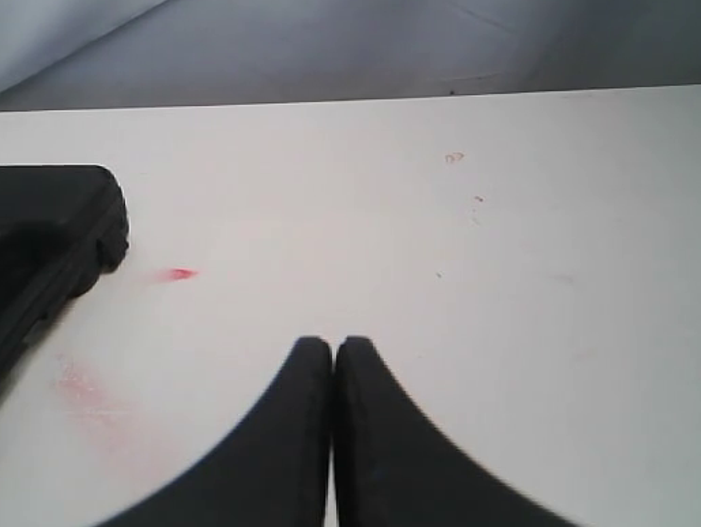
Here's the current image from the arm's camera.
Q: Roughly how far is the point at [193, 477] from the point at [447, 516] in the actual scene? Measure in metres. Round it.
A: 0.03 metres
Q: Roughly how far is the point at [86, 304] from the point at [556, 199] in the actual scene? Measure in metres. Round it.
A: 0.34 metres
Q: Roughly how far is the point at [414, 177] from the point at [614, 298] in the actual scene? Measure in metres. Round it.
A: 0.19 metres
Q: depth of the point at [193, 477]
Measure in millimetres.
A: 74 millimetres
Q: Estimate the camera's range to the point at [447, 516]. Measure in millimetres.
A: 63 millimetres
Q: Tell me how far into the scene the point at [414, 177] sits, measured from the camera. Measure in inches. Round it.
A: 22 inches
